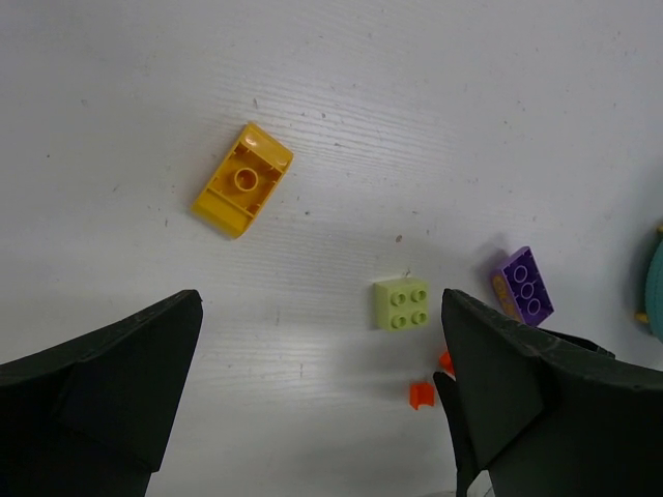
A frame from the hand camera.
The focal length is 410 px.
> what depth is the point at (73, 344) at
About 94 millimetres
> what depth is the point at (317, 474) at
About 290 millimetres
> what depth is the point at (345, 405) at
About 291 millimetres
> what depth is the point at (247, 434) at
About 266 millimetres
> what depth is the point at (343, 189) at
About 269 millimetres
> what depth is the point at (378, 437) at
About 305 millimetres
